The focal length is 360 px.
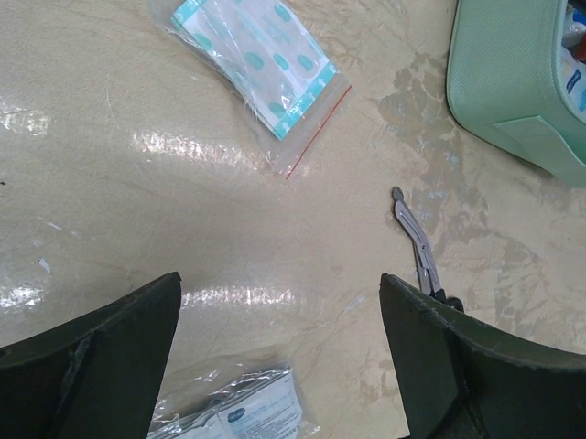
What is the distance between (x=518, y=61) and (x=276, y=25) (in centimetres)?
16.9

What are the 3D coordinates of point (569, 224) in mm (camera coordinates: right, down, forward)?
(312, 2, 407)

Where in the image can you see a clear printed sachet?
(238, 416)

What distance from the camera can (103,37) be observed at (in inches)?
6.94

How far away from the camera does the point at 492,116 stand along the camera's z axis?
0.904 feet

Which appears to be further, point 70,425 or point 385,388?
point 385,388

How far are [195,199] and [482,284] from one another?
0.28 m

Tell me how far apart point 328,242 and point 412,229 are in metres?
0.08

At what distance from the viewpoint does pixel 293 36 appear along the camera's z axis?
220 mm

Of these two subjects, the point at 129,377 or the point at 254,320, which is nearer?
the point at 129,377

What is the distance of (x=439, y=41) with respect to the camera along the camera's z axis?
288 mm

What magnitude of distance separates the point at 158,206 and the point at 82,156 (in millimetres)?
43

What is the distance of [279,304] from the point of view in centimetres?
23.4

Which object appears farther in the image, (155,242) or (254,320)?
(254,320)

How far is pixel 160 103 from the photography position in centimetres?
19.1

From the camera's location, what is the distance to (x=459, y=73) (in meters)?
0.28

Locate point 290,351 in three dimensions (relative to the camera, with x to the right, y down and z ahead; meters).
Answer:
(-0.006, 0.087, 0.240)

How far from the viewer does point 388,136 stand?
0.27 meters
